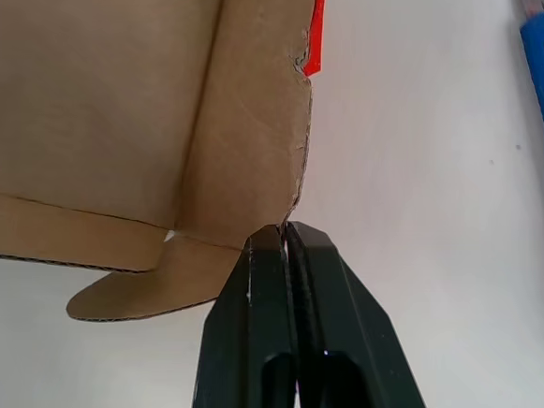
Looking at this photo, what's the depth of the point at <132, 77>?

13.9 centimeters.

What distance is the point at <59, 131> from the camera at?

12.8 centimeters.

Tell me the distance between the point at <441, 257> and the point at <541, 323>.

3.8 centimeters.

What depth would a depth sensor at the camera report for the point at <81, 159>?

13.1 centimeters.

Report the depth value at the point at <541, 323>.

12.4 centimeters.

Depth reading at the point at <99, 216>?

13.1 centimeters.

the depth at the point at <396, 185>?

13.4 centimeters.

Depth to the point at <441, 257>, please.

13.0 centimeters.

